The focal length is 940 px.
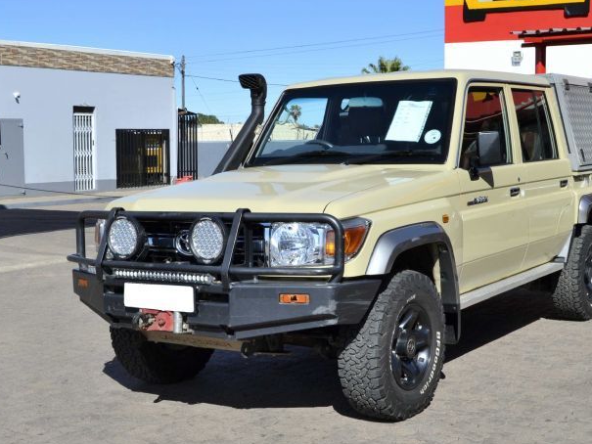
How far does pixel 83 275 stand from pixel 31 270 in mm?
6815

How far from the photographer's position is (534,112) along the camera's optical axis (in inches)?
290

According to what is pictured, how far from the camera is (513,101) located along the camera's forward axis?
6994 mm

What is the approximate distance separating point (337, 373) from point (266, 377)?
49cm

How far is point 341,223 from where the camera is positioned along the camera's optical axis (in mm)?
4854

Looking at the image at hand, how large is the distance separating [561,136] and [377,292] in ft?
10.7

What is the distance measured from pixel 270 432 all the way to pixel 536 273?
9.55 feet

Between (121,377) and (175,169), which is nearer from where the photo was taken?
(121,377)

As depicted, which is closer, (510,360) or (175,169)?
(510,360)

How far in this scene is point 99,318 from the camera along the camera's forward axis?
879cm

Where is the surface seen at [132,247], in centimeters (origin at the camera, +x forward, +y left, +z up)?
(537, 92, -15)

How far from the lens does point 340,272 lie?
15.8ft

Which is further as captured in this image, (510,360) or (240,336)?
(510,360)

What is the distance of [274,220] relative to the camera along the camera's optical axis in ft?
16.1

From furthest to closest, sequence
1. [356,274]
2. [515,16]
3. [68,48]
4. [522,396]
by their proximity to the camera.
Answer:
[68,48] > [515,16] > [522,396] > [356,274]

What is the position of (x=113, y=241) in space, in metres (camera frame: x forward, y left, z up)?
(5.48, 1.05, -0.11)

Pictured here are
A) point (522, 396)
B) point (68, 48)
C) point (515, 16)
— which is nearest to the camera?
point (522, 396)

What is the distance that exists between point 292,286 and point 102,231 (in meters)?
1.42

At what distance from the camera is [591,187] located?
8159 mm

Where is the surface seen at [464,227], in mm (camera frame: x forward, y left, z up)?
(5939, -1068, -34)

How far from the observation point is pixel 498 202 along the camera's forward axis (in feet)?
21.1

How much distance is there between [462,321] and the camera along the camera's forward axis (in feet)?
27.2

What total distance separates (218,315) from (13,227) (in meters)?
14.1
